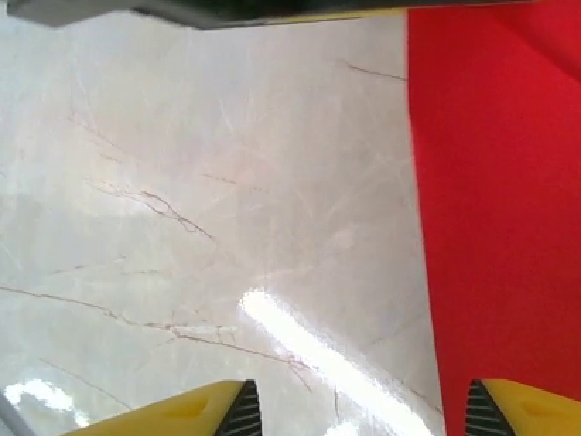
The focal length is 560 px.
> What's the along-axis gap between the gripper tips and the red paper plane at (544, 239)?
1.6 in.
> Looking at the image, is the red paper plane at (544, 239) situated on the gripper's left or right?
Right.
